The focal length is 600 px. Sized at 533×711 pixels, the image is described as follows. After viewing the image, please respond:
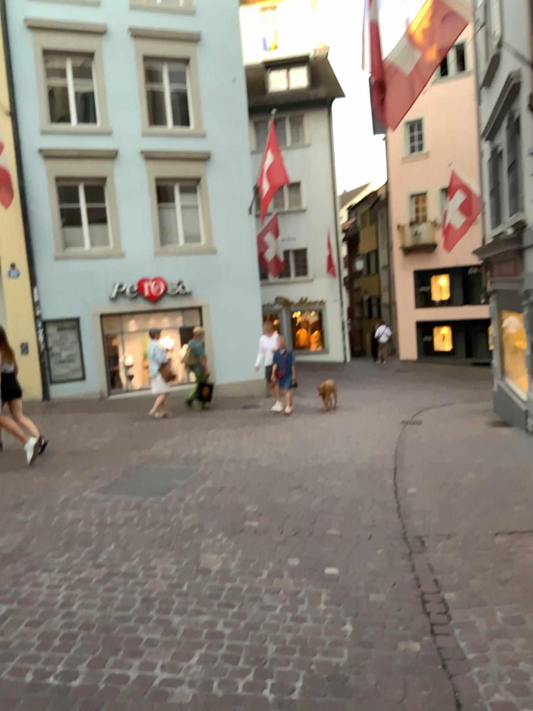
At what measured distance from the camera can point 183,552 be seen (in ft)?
11.9

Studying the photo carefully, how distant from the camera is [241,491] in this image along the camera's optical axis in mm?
4941

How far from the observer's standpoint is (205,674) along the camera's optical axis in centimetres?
239

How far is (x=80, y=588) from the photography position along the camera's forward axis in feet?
10.3

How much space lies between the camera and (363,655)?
2.53 metres

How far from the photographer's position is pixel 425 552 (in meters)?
3.63

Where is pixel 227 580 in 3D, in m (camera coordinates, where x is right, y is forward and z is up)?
(-0.20, 3.24, -1.27)

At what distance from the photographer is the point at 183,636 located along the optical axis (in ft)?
8.76

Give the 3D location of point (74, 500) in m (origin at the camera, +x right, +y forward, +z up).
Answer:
(-1.51, 4.74, -1.21)

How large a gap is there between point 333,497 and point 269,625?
2.08m

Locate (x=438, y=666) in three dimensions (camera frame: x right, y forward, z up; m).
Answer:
(0.71, 2.44, -1.30)

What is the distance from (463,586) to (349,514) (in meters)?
1.30

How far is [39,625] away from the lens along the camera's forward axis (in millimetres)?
2758

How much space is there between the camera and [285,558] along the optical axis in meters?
3.55
